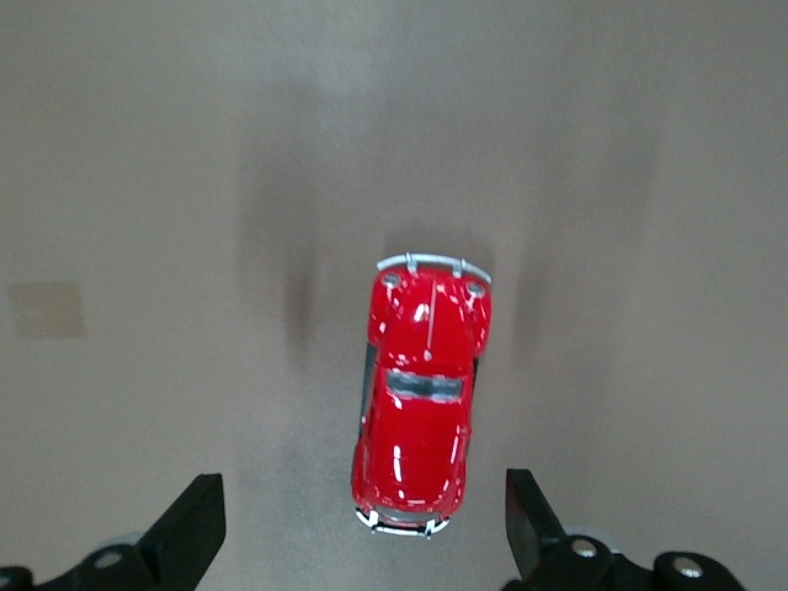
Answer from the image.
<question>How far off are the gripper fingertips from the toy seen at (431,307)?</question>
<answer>2.6 in.</answer>
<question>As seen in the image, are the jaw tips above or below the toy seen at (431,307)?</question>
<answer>Below.</answer>
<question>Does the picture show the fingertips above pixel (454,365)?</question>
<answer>No.</answer>
